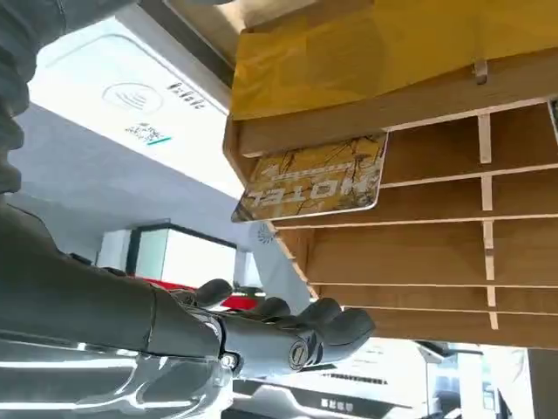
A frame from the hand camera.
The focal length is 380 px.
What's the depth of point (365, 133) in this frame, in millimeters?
139 millimeters
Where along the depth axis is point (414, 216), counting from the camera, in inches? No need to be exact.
7 inches
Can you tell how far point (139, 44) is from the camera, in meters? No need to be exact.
0.16 meters
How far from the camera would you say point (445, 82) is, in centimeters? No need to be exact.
13 centimeters
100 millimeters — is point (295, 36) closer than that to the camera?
No
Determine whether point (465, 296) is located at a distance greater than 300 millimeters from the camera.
No
